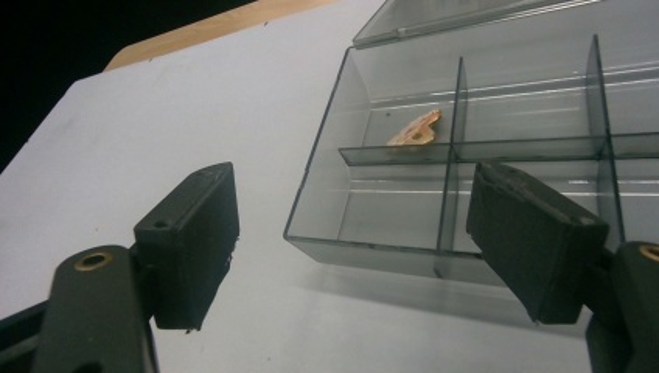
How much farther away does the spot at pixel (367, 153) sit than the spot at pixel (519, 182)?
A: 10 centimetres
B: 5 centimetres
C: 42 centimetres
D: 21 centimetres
A
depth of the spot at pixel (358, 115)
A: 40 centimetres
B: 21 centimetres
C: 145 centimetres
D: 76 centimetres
B
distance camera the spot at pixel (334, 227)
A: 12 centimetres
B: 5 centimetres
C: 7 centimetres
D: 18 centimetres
D
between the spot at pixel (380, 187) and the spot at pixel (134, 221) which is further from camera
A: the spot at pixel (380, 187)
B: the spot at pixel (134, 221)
B
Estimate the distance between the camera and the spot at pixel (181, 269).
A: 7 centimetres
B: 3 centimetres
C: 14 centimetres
A
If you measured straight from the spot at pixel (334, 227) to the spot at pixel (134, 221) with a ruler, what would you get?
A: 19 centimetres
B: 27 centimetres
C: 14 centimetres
A
